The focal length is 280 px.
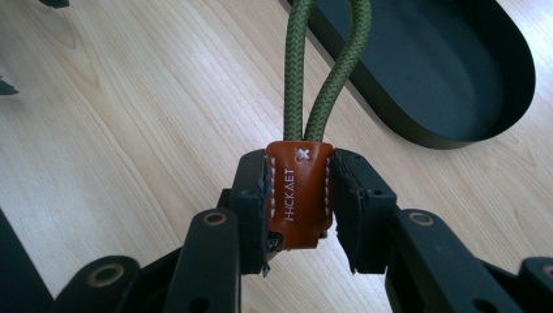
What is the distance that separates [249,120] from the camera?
0.782ft

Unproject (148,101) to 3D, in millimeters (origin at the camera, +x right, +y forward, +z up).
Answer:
(-105, 231, 45)

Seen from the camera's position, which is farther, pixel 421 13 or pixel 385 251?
pixel 421 13

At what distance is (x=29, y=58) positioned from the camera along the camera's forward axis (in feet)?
0.744

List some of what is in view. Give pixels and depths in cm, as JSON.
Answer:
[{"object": "brown leather key fob", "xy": [299, 196], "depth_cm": 9.7}, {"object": "black oval tray", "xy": [423, 78], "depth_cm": 27.0}]

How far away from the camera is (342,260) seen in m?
0.223

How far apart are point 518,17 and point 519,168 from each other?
169 mm

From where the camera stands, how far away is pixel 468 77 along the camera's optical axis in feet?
0.906

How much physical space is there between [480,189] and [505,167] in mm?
36

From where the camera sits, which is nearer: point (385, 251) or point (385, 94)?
point (385, 251)

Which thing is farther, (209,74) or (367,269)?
(209,74)

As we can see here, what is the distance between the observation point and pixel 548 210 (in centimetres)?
25.7

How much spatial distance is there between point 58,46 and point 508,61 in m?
0.406

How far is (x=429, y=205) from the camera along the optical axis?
243 millimetres

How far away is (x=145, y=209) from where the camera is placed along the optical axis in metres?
0.213

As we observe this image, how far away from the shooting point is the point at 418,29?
28.2cm

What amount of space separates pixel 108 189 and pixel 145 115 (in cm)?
6.4

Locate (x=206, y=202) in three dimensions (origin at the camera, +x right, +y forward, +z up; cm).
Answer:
(-5.4, 21.9, -3.6)
